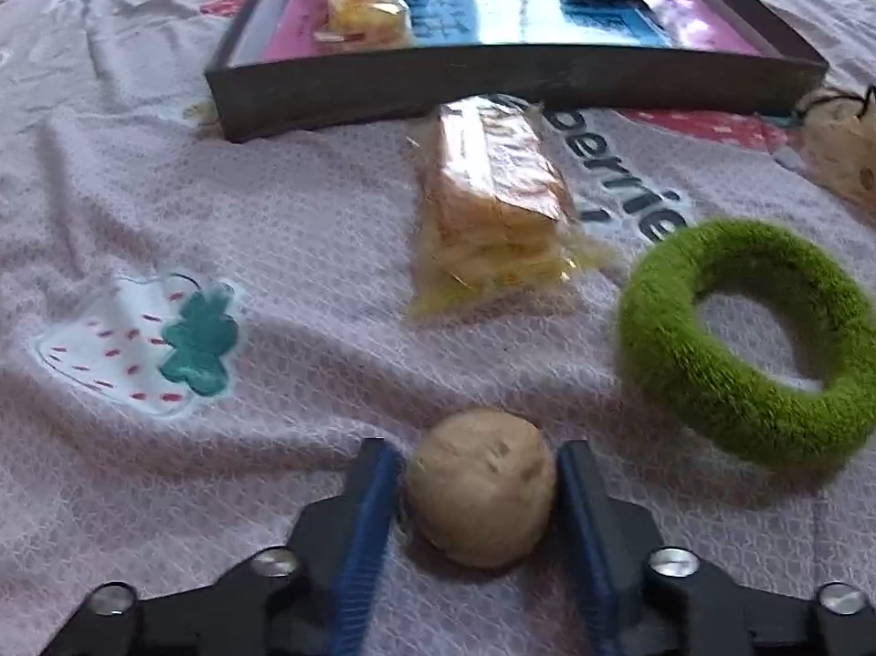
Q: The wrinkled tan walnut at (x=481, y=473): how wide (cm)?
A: 2.9 cm.
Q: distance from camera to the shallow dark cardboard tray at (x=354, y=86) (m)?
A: 0.218 m.
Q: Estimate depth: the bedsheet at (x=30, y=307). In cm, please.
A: 15.2 cm.
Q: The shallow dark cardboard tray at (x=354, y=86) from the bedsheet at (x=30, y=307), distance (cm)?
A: 15.5 cm.
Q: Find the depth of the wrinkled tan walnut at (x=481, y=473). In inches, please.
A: 4.1 in.
